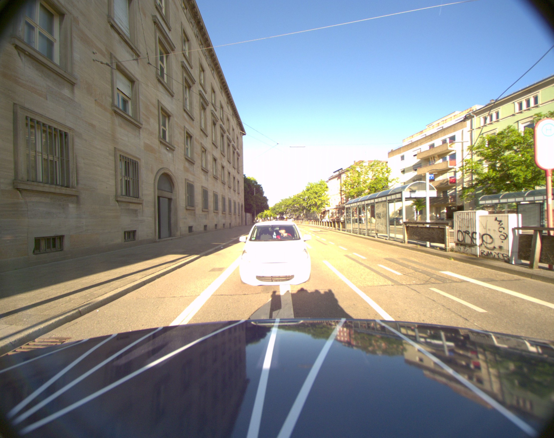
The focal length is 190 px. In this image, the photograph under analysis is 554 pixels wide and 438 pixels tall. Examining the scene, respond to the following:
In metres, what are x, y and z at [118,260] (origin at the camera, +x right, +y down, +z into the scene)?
(-6.16, 1.53, 7.50)

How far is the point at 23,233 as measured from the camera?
5.67 meters

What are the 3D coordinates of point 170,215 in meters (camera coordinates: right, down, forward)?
(-7.74, -0.40, 13.98)

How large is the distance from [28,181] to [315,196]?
64896mm

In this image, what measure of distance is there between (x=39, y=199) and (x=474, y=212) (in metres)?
41.8

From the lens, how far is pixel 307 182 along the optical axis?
6791 cm

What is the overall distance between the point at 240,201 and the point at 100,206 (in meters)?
29.6

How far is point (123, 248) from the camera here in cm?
921

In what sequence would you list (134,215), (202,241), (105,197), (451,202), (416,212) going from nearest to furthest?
(105,197)
(134,215)
(202,241)
(451,202)
(416,212)

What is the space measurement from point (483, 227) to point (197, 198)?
715 inches

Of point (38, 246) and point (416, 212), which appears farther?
point (416, 212)

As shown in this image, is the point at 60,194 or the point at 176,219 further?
the point at 176,219

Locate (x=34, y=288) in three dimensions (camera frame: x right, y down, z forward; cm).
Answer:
(-574, 158, 459)

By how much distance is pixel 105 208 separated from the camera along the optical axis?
8.35 meters

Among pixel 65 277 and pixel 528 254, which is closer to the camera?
pixel 528 254

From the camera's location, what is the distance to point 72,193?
702cm

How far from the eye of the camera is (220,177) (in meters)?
24.8

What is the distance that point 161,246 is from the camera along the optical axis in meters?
11.0

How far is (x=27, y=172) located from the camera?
5.76 meters

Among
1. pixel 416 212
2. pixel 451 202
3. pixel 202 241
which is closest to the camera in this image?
pixel 202 241

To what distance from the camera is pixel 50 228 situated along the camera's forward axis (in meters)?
6.34

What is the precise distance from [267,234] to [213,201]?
57.2ft

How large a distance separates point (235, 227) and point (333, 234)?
19.0m
